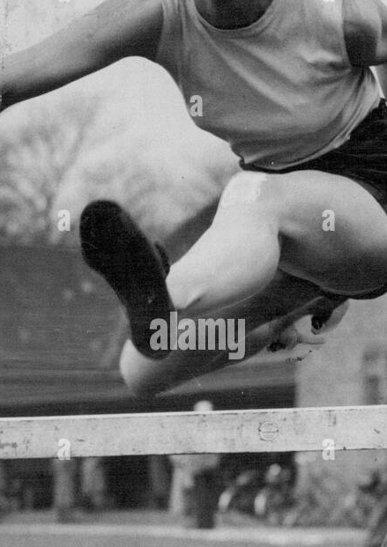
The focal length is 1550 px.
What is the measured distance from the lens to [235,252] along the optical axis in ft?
13.8

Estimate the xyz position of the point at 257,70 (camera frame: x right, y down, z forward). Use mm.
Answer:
(177, -559, 4308)

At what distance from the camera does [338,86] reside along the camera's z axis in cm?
428

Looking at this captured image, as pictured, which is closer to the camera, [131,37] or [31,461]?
[131,37]

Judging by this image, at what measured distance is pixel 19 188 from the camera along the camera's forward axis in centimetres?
448

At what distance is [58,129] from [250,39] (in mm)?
603

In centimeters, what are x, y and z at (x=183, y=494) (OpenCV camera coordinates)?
(-6, 139, 967)

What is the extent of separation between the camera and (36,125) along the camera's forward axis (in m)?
4.40

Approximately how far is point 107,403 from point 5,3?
1.13 metres

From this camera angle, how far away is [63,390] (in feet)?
14.4

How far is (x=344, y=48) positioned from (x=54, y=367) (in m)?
1.20

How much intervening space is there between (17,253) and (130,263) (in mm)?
531

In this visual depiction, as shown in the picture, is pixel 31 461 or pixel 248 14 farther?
pixel 31 461

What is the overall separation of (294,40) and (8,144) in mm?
848

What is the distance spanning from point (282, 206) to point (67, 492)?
104 inches

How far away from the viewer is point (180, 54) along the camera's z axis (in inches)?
171

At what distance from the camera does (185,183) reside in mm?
4374

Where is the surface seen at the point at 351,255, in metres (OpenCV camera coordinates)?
(0.43, -0.05, 4.28)

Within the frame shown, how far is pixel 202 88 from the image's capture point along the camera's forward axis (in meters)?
4.34

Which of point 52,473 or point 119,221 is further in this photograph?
point 52,473

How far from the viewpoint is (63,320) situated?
435 cm
